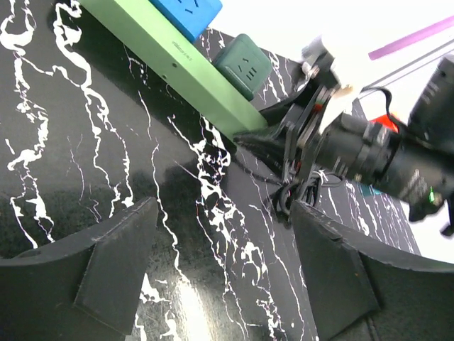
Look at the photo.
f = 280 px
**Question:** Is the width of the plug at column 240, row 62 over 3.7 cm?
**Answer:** Yes.

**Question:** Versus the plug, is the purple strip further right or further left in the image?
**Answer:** Right.

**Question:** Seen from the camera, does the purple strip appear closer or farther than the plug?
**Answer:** Farther.

